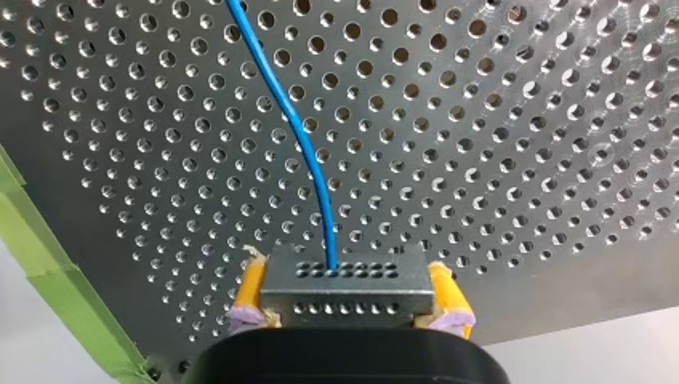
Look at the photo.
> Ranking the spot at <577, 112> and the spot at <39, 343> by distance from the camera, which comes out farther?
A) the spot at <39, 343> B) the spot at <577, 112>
A
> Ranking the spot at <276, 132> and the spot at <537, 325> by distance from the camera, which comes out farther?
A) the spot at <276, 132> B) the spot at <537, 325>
B
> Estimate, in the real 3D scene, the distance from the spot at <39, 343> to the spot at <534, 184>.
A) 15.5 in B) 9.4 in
A
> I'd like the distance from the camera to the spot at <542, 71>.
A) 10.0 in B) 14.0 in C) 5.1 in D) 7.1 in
A
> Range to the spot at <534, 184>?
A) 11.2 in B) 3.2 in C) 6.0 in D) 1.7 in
A
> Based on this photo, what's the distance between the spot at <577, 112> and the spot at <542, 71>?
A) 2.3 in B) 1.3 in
B
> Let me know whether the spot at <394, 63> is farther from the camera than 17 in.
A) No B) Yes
A
